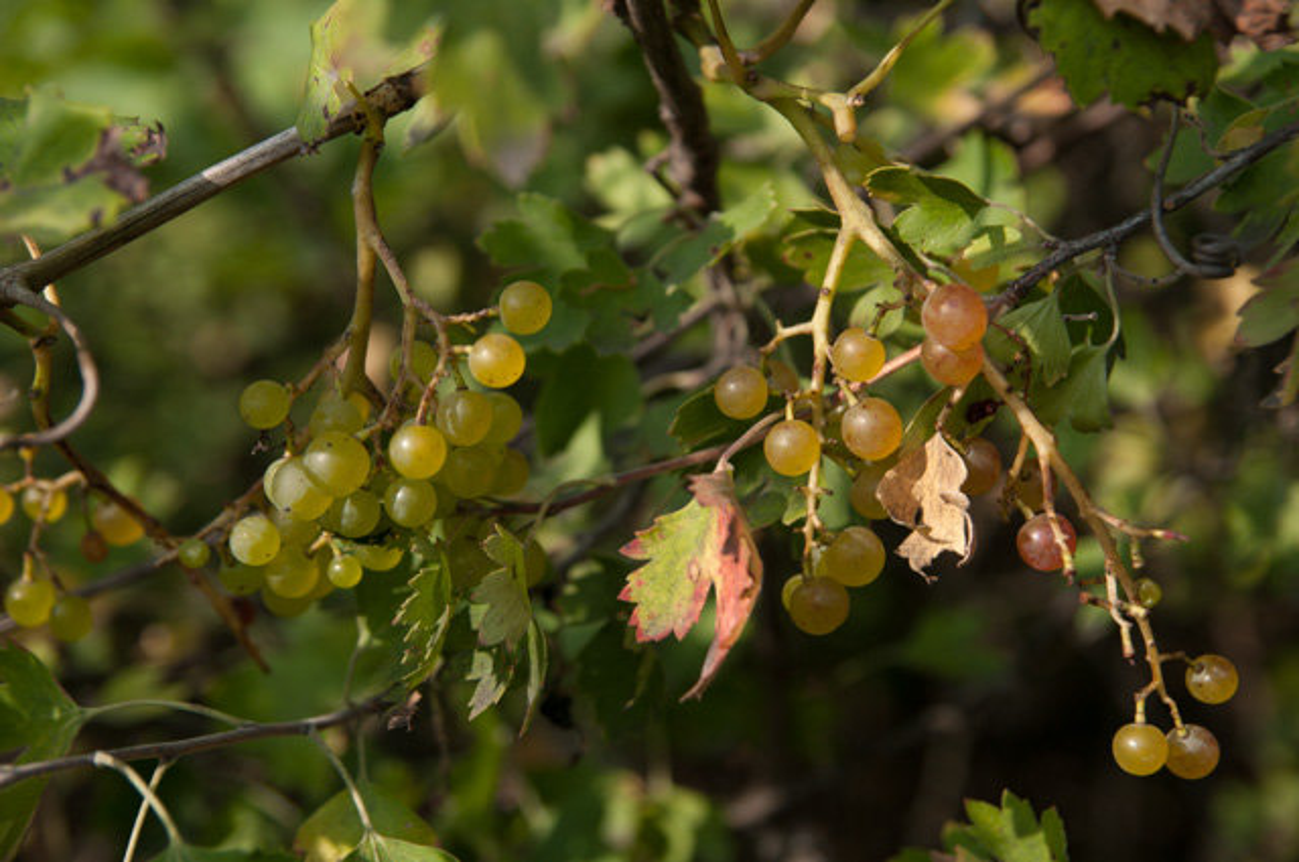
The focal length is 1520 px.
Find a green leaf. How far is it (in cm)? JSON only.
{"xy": [425, 621], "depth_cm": 33.0}
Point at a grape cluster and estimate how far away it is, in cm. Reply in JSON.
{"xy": [384, 473], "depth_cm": 33.8}
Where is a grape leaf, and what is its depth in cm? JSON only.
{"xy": [695, 570], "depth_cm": 31.0}
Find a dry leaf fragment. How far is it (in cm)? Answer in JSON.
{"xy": [928, 504], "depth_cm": 30.7}
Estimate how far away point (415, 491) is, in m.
0.32
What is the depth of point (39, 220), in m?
0.30
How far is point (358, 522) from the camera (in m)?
0.33
